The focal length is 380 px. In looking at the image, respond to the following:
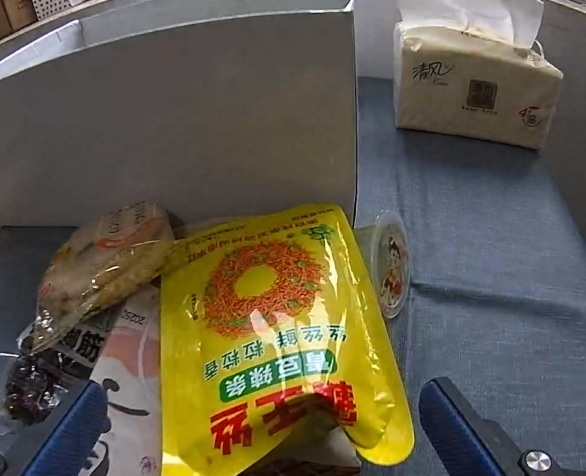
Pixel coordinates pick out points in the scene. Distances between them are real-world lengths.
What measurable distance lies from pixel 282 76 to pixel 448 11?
0.21m

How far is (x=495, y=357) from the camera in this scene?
0.15 metres

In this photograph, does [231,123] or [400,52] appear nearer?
[231,123]

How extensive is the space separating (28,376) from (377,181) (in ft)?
0.76

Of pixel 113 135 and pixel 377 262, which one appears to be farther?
pixel 113 135

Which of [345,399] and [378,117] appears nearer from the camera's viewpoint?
[345,399]

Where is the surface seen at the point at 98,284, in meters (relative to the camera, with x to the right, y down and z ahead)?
(-0.083, 0.019, 0.145)

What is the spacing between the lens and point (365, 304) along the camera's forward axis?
12.9 centimetres

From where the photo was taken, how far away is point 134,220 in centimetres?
17.8

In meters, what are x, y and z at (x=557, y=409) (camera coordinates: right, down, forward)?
(0.121, 0.072, 0.124)

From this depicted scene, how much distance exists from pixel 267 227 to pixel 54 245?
162 millimetres

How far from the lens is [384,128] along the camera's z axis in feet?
0.97

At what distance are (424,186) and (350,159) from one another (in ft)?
0.29

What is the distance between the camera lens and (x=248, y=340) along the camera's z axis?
0.12 metres

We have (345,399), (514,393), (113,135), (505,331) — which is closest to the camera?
(345,399)

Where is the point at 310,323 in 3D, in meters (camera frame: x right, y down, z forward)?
(0.006, 0.028, 0.119)

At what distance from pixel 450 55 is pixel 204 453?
0.929 ft

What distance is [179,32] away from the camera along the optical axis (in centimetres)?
13.5

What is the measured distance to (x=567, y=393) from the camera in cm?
12.9

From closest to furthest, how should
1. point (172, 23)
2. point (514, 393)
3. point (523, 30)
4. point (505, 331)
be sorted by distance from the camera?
point (514, 393)
point (505, 331)
point (523, 30)
point (172, 23)

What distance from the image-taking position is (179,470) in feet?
0.30

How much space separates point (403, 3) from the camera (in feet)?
0.85

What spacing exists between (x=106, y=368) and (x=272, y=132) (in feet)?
0.41
